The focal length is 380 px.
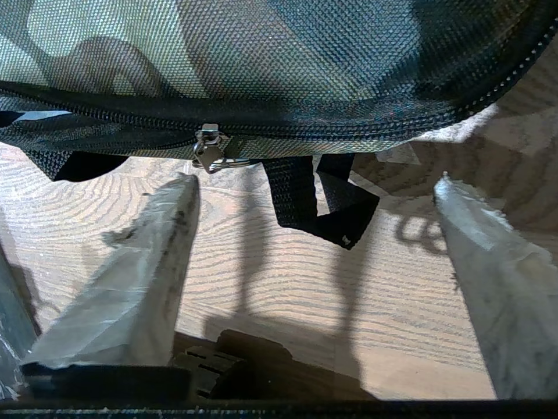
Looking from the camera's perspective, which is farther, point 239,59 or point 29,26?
point 29,26

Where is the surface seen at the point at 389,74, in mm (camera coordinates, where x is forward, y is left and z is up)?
(104, -31, 38)

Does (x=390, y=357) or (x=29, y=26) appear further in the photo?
(x=390, y=357)

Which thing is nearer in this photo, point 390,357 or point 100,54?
point 100,54

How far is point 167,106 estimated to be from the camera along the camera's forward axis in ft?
0.433

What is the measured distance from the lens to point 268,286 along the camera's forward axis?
1.149 ft

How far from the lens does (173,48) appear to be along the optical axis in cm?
11.9

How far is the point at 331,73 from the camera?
108 millimetres

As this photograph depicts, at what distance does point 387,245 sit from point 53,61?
241 millimetres

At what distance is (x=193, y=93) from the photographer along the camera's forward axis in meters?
0.127

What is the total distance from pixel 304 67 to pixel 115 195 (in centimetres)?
32.9

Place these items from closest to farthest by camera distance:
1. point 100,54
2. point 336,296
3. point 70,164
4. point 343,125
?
point 343,125, point 100,54, point 70,164, point 336,296

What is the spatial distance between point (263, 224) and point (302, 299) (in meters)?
0.078

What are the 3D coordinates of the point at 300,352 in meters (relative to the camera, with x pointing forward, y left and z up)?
(0.364, -0.021, -0.140)

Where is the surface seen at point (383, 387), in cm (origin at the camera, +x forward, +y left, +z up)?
(34.0, -9.6, -16.3)

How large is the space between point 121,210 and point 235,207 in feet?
0.452

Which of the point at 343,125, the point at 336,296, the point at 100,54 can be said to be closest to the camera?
the point at 343,125

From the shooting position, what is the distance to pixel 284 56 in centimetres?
10.8

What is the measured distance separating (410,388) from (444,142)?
8.63 inches

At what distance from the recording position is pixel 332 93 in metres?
0.112

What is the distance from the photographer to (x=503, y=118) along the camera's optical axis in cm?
23.0

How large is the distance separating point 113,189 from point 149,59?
0.946 feet

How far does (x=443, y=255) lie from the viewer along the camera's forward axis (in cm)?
27.6
